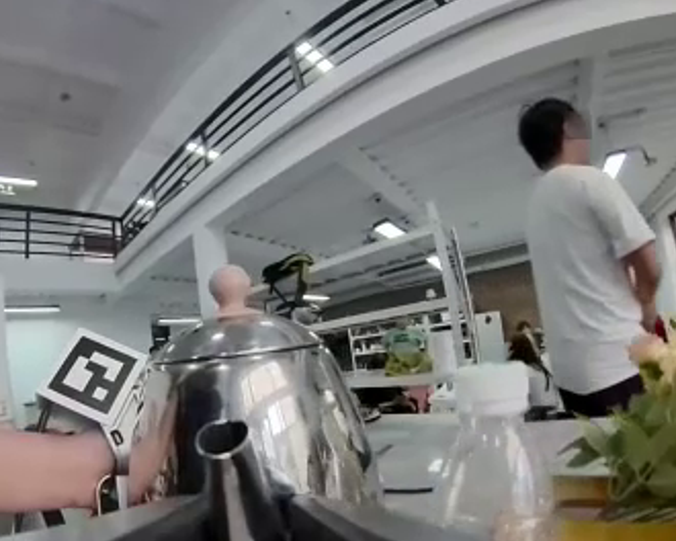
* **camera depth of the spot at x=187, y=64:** 375.0 cm.
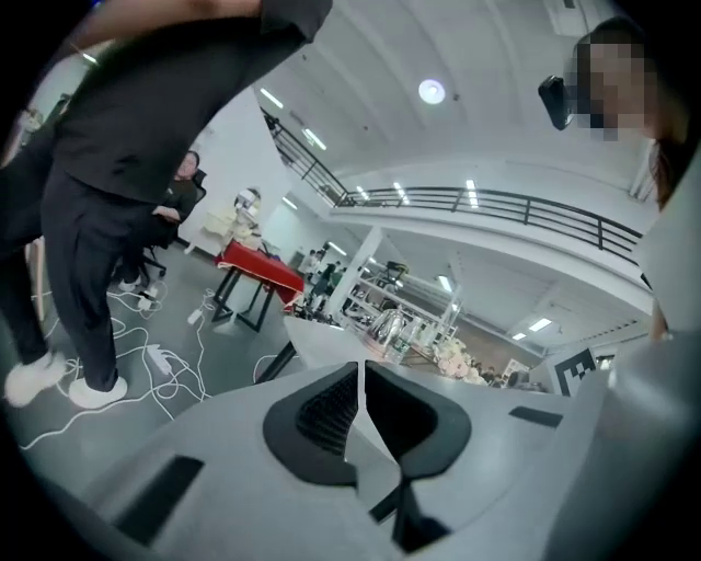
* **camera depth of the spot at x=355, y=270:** 352.8 cm.
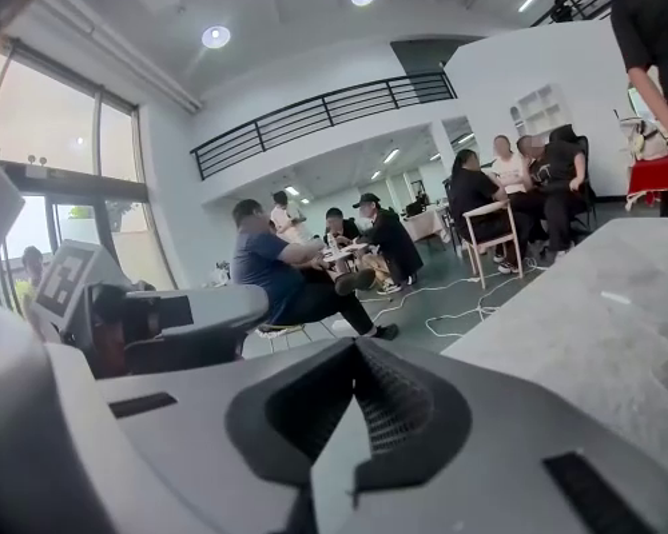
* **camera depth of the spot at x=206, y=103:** 345.9 cm.
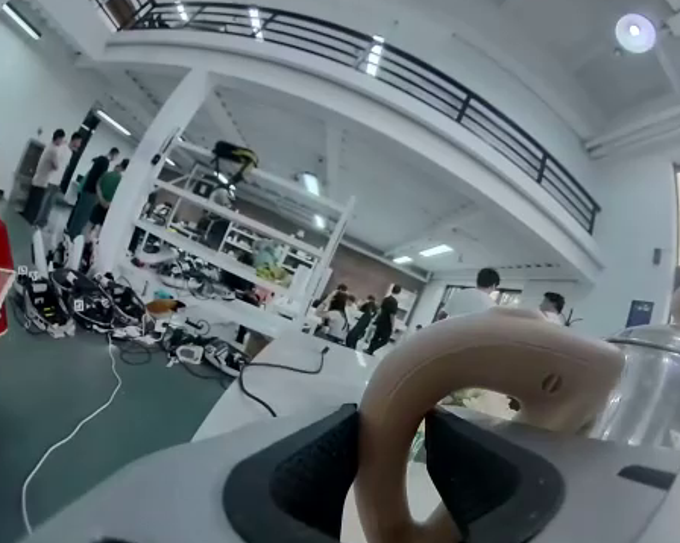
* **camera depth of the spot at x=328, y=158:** 301.9 cm.
